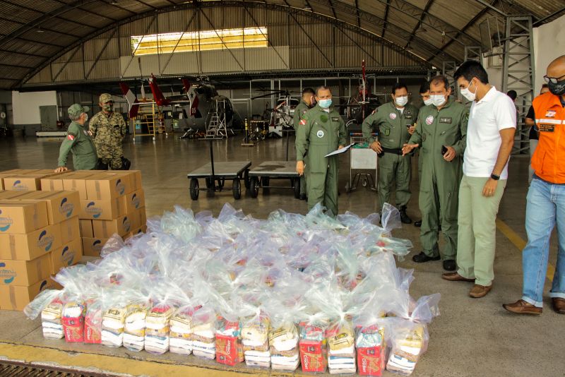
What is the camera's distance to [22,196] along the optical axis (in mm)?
3125

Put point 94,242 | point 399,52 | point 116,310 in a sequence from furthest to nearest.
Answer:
point 399,52
point 94,242
point 116,310

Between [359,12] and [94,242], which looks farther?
[359,12]

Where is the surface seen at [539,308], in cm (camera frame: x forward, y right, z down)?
(267, 170, 80)

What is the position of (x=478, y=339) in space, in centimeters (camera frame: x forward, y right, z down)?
(241, 117, 90)

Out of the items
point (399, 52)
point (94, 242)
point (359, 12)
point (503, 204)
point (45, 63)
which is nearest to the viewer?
point (94, 242)

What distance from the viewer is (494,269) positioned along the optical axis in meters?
3.54

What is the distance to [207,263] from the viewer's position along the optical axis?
2494 millimetres

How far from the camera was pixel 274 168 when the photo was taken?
22.7 ft

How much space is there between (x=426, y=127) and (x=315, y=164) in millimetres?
1232

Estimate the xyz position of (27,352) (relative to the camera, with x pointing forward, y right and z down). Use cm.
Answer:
(236, -149, 96)

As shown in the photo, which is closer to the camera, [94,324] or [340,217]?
[94,324]

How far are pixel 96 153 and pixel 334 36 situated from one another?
67.1 ft

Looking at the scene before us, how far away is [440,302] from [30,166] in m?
12.0

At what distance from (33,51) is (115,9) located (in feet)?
20.3

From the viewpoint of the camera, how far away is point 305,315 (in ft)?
6.99

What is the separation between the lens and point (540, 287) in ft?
8.73

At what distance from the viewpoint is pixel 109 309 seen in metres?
2.36

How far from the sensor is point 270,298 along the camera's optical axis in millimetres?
2219

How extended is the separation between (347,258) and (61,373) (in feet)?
5.71

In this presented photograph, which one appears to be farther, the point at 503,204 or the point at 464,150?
the point at 503,204

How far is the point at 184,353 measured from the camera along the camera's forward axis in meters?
2.29

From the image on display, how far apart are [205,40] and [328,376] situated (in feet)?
81.4
